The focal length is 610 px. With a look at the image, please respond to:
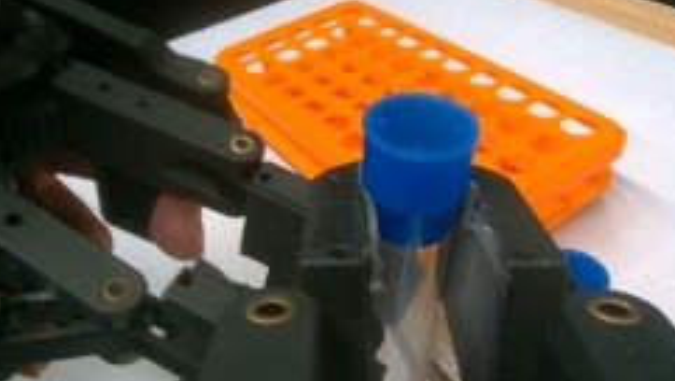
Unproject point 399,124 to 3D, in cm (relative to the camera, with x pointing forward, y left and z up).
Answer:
(7.7, -0.8, 0.8)

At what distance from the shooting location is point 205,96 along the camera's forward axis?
150 millimetres

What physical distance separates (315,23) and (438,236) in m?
0.384

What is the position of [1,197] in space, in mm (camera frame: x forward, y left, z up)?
(108, 60, -1)

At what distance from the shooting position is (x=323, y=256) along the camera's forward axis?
0.068m

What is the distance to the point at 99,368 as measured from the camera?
28.7 cm

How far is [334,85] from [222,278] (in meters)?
0.273

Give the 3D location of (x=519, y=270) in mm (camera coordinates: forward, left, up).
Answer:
(69, -21, -9)

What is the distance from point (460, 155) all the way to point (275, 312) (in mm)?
28

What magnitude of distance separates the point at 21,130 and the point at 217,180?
45 mm

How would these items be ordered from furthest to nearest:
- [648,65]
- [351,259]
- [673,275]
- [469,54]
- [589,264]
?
[648,65], [469,54], [673,275], [589,264], [351,259]

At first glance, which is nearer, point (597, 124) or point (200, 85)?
point (200, 85)

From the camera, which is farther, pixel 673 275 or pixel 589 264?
pixel 673 275

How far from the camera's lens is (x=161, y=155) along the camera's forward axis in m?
0.142

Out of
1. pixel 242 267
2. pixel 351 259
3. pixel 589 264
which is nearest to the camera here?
pixel 351 259

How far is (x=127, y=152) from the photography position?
144mm

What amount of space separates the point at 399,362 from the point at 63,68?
10.3 centimetres

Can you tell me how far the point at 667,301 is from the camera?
0.276 m

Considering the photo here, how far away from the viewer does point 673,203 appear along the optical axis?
1.059ft

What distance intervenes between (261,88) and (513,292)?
32.3 centimetres

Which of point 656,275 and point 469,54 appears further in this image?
point 469,54

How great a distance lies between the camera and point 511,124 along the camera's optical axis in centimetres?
31.9

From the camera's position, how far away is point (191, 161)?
14.4 centimetres
